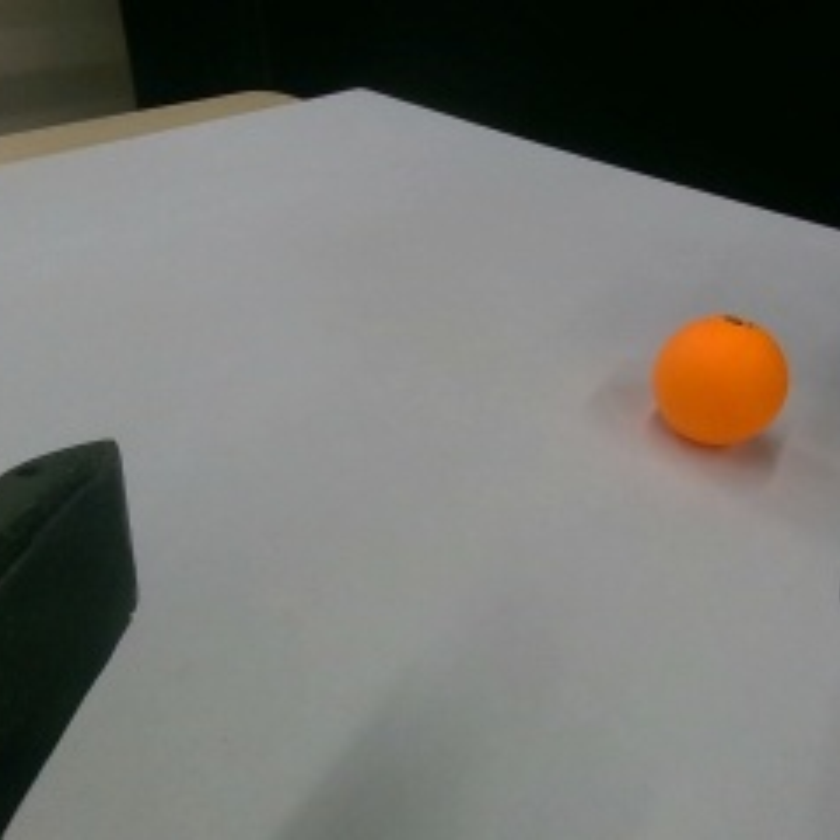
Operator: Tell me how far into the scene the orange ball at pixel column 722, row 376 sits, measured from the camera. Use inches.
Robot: 8.7 inches
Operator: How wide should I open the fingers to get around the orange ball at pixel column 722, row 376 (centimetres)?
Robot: 3.8 centimetres
